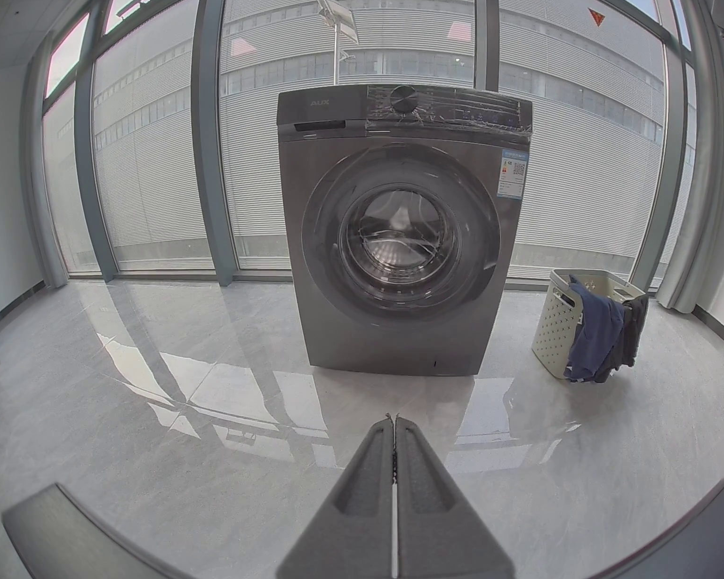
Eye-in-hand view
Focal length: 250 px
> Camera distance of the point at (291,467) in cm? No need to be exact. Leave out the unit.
53
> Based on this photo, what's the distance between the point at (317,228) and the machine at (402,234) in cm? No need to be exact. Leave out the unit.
21
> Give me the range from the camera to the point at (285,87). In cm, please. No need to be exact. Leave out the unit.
104
